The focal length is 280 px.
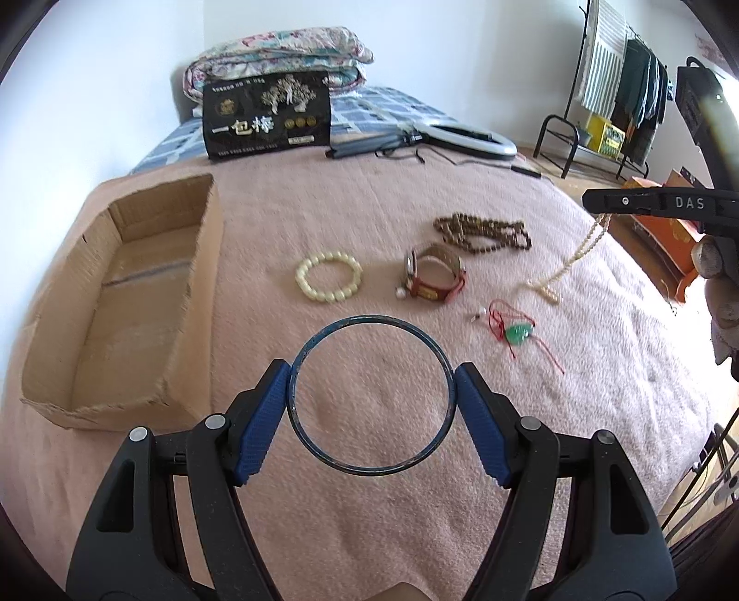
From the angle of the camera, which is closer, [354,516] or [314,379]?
[354,516]

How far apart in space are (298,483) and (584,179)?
236.5 cm

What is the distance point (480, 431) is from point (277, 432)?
0.423 ft

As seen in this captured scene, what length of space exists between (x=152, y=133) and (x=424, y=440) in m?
1.02

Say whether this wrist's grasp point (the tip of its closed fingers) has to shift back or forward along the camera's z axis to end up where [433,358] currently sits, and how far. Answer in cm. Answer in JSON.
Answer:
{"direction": "forward", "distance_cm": 7.1}

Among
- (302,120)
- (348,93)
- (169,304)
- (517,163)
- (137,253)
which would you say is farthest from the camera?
(348,93)

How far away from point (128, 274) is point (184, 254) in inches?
3.01

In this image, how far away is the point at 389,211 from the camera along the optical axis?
1.089 feet

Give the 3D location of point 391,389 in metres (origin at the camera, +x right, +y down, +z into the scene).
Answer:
(0.014, 0.066, 0.184)

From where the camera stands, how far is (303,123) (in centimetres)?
43.3

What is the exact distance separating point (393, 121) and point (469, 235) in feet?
1.86

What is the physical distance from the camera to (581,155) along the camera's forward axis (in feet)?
5.71

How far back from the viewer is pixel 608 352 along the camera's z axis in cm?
20.9

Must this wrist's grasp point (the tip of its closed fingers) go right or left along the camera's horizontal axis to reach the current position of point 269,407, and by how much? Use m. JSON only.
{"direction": "left", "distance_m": 0.035}

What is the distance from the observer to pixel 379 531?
12.0 centimetres

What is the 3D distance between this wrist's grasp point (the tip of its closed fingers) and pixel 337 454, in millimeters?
70

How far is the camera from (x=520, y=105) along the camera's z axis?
151.8 cm

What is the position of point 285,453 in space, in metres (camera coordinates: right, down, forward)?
(-0.052, 0.099, 0.149)

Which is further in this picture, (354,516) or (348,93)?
(348,93)

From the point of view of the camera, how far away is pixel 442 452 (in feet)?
0.51

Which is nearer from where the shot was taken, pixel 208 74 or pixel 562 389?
pixel 562 389

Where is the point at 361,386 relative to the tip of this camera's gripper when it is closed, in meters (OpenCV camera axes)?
(-0.006, 0.029, 0.054)

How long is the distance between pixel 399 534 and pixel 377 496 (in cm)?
2.9

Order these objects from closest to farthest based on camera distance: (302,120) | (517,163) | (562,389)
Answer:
(562,389)
(302,120)
(517,163)

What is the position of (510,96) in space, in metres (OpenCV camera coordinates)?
(0.968, -1.354, 1.459)

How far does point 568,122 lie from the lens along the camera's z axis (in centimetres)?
123.5

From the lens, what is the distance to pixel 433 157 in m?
0.48
